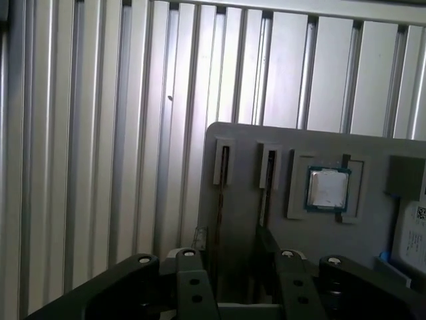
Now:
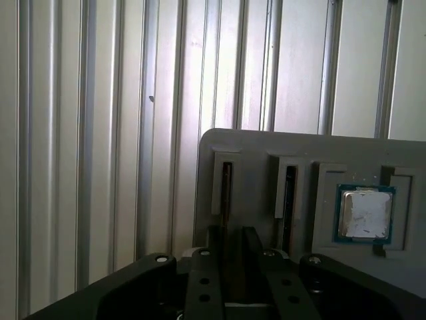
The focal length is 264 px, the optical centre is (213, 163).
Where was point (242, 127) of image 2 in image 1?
[239, 122]
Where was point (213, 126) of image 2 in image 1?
[217, 120]
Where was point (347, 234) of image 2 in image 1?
[314, 203]
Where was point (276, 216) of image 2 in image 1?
[260, 186]
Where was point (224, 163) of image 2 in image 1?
[223, 147]
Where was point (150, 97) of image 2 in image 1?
[169, 97]
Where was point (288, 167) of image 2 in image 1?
[270, 151]
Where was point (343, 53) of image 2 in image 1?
[318, 66]
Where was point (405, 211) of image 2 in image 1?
[357, 188]
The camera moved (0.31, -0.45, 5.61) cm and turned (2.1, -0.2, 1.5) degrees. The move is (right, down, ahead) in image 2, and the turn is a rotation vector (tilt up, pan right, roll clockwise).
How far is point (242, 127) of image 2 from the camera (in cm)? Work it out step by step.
Match in image 1: (239, 122)
Lens distortion: small
Corrected for the turn = (239, 122) rotated by (-2.1, 0.2, -1.5) degrees = (239, 131)
Shift in y = 131 - 127 = 4 px, too small to triangulate
Depth by eye ~ 17.3 cm
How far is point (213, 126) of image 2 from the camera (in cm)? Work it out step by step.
Match in image 1: (217, 120)
Lens distortion: small
Corrected for the turn = (217, 120) rotated by (-2.1, 0.2, -1.5) degrees = (217, 130)
Shift in x = 217 - 213 = 4 px, too small to triangulate
Depth by eye ~ 17.3 cm
